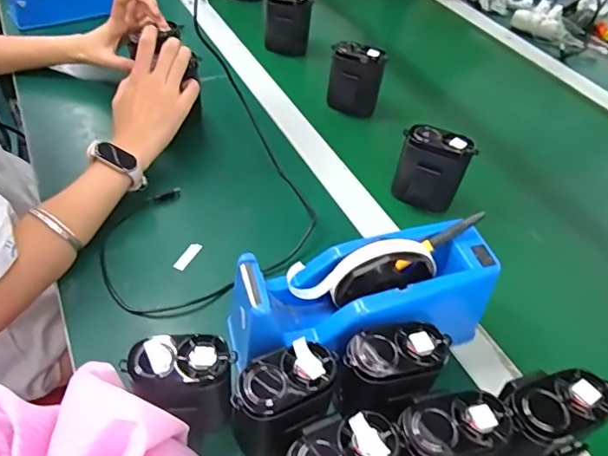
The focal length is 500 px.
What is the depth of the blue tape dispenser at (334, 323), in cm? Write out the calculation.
Opposite edges: (229, 305), (500, 274)
True size: about 21.5 cm
Size in pixels = sqrt((500 - 229)^2 + (305 - 274)^2) = 273 px
Distance from the camera = focal length * true size / size in pixels = 500 * 21.5 / 273 = 39.4 cm
